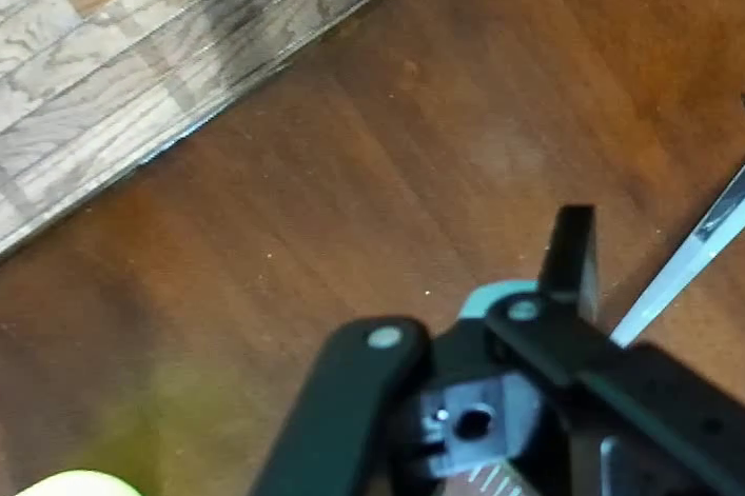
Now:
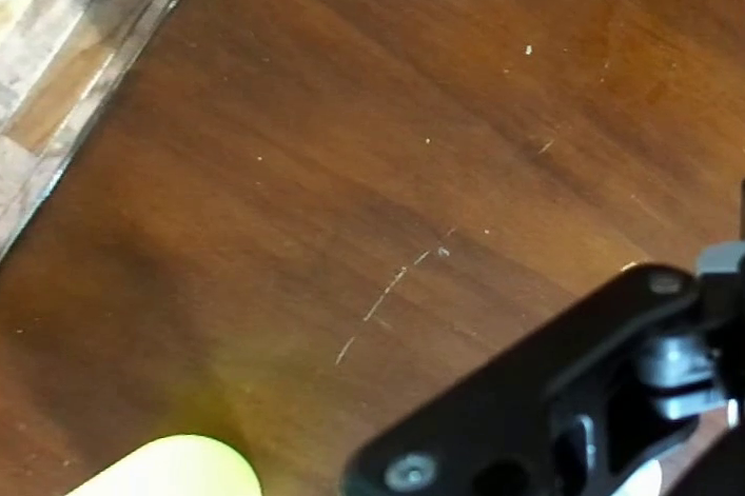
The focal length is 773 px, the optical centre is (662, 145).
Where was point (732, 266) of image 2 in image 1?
on the gripper
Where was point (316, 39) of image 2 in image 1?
[361, 171]
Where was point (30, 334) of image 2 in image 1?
[3, 335]
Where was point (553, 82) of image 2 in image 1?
hidden
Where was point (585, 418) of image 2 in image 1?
on the gripper
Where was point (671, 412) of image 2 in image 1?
moved
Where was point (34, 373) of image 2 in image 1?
out of view
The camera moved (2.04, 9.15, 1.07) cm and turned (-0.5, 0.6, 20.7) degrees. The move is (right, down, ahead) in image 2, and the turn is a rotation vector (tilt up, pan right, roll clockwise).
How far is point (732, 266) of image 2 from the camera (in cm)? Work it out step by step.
In image 1: it moves with the camera, so can't triangulate
Estimated depth ≈ 13.6 cm
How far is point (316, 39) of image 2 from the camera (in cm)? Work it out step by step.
In image 1: (361, 171)
Lens distortion: small
Without the rotation = (361, 171) rotated by (0.5, -0.6, -20.7) degrees = (380, 271)
Shift in y = 271 - 39 = 232 px
Pixels from centre = 271 - 145 = 126 px
Depth = (focal length × move down - pixels from centre × move ahead) / shift = (773 × 9.15 - 126 × 1.07) / 232 = (7072.95 - 134.82) / 232 = 6938.13 / 232 = 29.9 cm
